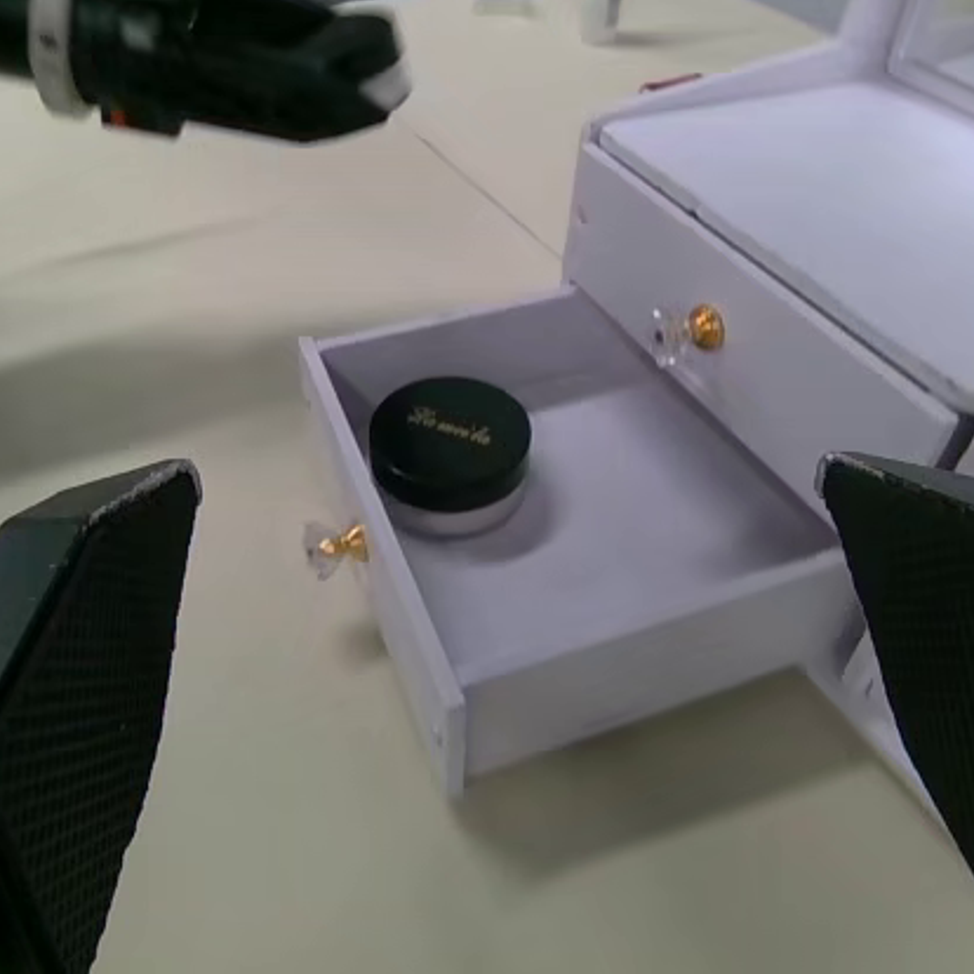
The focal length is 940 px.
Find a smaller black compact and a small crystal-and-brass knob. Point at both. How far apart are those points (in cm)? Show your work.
Smaller black compact: pixel (448, 441), depth ≈ 30.2 cm
Small crystal-and-brass knob: pixel (328, 546), depth ≈ 28.1 cm
Gap in the image plane ≈ 4.8 cm
Depth gap = 30.2 - 28.1 = 2.1 cm
Total distance = sqrt(gap in the image plane^2 + depth gap^2) = sqrt(4.8^2 + 2.1^2) = 5.2 cm
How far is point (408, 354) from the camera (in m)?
0.328
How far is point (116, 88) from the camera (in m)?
0.305
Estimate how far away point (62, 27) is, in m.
0.292
